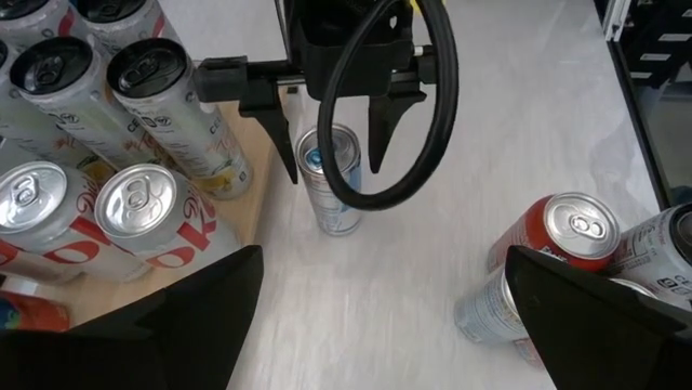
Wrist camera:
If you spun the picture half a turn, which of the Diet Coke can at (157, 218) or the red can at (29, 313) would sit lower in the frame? The Diet Coke can
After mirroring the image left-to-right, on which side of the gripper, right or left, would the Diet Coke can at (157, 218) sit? Right
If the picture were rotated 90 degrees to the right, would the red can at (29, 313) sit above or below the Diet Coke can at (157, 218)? Above
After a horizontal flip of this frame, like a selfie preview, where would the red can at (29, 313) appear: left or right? Right
